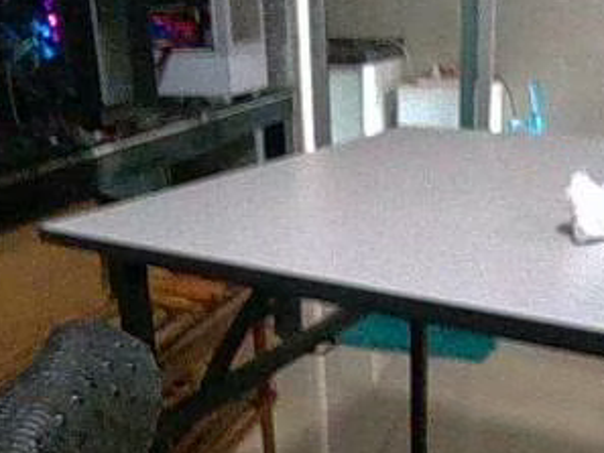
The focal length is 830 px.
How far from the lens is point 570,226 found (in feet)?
2.323

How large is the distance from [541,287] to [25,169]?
0.724 metres

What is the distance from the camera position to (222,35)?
1.517m

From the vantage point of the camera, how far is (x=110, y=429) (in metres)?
0.086

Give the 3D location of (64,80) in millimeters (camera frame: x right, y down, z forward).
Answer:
(-338, -207, 1228)

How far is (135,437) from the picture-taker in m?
0.094

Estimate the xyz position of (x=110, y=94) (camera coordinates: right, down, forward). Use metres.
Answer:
(-0.273, -0.187, 1.229)

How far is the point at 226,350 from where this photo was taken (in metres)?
0.824

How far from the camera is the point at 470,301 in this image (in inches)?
21.34

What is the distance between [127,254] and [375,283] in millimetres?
244

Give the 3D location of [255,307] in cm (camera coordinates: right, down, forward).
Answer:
(-4.4, 8.1, 80.3)

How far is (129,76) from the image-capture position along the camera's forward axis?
1270 millimetres

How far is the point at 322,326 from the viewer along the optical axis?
94.9 centimetres

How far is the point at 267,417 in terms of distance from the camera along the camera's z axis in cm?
125.0
